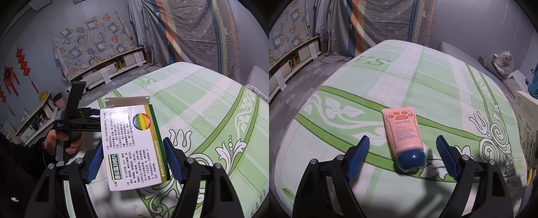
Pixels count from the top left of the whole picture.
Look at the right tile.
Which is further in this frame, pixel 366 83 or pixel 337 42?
pixel 337 42

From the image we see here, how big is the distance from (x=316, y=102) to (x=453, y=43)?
1.99m

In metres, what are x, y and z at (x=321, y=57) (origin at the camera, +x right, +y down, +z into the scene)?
(-1.537, -0.967, 1.301)

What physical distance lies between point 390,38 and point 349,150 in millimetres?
1430

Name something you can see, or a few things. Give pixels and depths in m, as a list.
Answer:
- green-and-white patterned bedsheet [428, 80]: 0.237 m
- pink hand cream tube [401, 129]: 0.124 m

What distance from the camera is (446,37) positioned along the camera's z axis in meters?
1.35

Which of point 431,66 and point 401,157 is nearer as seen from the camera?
point 401,157

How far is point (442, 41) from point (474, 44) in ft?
2.08

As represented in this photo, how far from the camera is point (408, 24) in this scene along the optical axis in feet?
3.11

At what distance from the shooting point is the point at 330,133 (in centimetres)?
11.4

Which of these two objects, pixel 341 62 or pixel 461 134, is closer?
pixel 461 134

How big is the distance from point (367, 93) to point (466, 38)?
77.79 inches

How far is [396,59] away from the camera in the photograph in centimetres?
28.0

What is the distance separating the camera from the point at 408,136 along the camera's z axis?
0.11 metres

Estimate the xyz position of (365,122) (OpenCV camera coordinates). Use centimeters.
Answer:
(-5.5, 1.9, 14.0)

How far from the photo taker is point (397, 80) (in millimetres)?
214

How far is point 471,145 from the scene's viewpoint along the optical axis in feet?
0.48

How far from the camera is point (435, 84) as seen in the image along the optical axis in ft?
0.77
